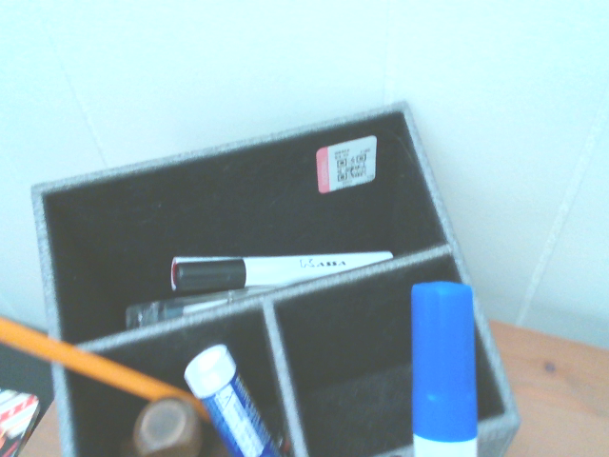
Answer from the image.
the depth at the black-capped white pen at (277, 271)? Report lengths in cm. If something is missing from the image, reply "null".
32.3
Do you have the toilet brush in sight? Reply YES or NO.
NO
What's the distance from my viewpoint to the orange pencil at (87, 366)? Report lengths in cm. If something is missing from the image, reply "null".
24.6
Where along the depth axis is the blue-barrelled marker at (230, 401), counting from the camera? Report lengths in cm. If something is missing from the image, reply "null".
27.9
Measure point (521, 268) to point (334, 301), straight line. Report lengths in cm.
15.9
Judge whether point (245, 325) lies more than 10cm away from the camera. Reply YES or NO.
YES
